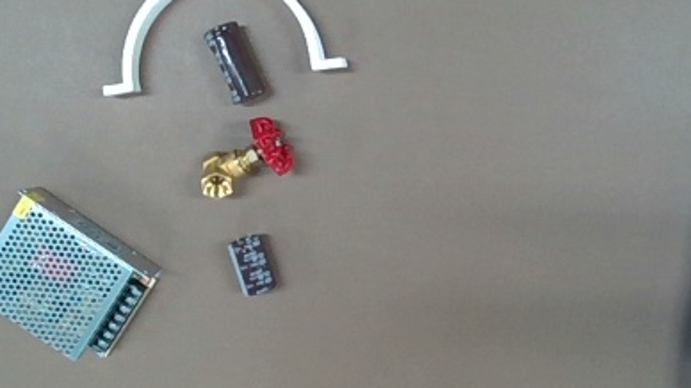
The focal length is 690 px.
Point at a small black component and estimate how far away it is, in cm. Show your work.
Location: (230, 43)
Opposite edges: (220, 25), (253, 98)
Span in the image = sqrt((253 - 220)^2 + (98 - 25)^2) = 80 px
Real span: about 6.3 cm
Depth = focal length * real span / span in the image = 690 * 6.3 / 80 = 54.3 cm
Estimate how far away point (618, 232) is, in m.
0.588
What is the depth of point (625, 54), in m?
0.568
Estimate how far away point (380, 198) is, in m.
0.590
